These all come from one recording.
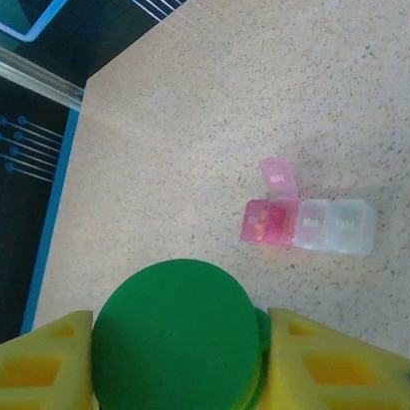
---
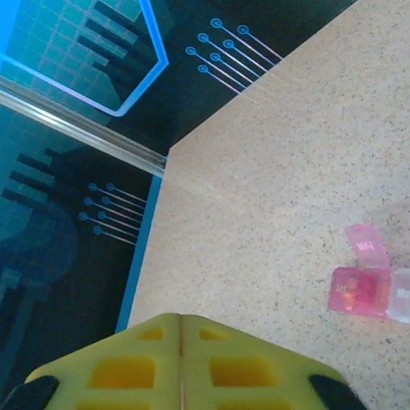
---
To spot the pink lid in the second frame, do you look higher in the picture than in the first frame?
no
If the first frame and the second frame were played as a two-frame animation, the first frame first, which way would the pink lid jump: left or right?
right
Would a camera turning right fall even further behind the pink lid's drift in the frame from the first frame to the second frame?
no
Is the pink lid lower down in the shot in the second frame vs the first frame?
yes
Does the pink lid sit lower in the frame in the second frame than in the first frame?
yes
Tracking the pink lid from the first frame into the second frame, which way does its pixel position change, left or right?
right
